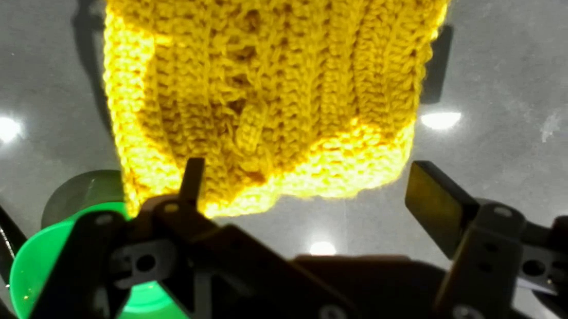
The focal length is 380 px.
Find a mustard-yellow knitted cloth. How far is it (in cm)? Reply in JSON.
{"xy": [267, 50], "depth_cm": 18.0}
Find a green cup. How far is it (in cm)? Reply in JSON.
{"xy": [150, 304], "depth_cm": 28.5}
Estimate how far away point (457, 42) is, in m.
0.212
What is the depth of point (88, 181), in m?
0.265
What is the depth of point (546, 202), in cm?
23.6
